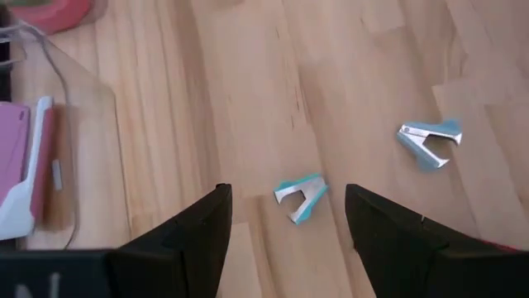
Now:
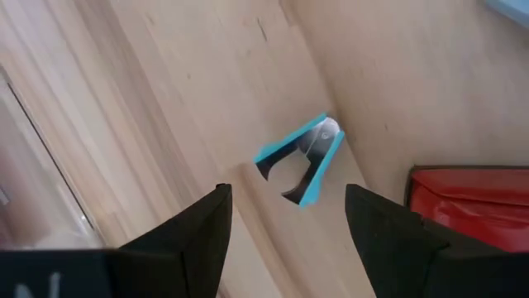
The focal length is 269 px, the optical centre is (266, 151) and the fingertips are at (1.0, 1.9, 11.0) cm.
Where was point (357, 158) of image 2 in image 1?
[331, 205]
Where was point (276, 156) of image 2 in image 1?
[287, 191]
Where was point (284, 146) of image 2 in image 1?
[292, 185]
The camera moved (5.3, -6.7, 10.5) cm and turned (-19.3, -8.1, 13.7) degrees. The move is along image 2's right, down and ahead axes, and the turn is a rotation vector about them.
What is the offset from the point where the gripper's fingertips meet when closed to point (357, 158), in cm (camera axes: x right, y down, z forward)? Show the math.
Match in image 1: (331, 205)
Lens distortion: small
With the camera's turn undone = (331, 205) rotated by (19.3, 8.1, -13.7) degrees = (373, 92)
Shift in y = 92 - 158 = -66 px
Pixels from centre = 92 - 151 = -59 px
Depth = (focal length · move down - pixels from centre · move ahead) / shift = (269 · (-6.7) - (-59) · 10.5) / (-66) = (-1802.3 - (-619.5)) / (-66) = -1182.8 / (-66) = 17.9 cm
Right of the camera = (x - centre x) · depth / focal length = (357 - 266) · 17.9 / 269 = 6.1 cm
Down from the camera = (y - centre y) · depth / focal length = (158 - 151) · 17.9 / 269 = 0.5 cm
Offset = (right, down, depth) - fingertips = (6.1, 0.5, 17.9) - (1.0, 1.9, 11.0) = (5.1, -1.4, 6.9) cm
Would the fingertips close on that exact spot? no
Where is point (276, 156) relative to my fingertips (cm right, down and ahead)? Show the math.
Match in image 1: (287, 191)
Lens distortion: small
With the camera's turn undone = (287, 191) rotated by (19.3, 8.1, -13.7) degrees = (325, 89)
Shift in y = 89 - 156 = -67 px
Pixels from centre = 89 - 151 = -62 px
Depth = (focal length · move down - pixels from centre · move ahead) / shift = (269 · (-6.7) - (-62) · 10.5) / (-67) = (-1802.3 - (-651)) / (-67) = -1151.3 / (-67) = 17.2 cm
Right of the camera = (x - centre x) · depth / focal length = (276 - 266) · 17.2 / 269 = 0.6 cm
Down from the camera = (y - centre y) · depth / focal length = (156 - 151) · 17.2 / 269 = 0.3 cm
Offset = (right, down, depth) - fingertips = (0.6, 0.3, 17.2) - (1.0, 1.9, 11.0) = (-0.4, -1.6, 6.2) cm
Would the fingertips close on that exact spot? no
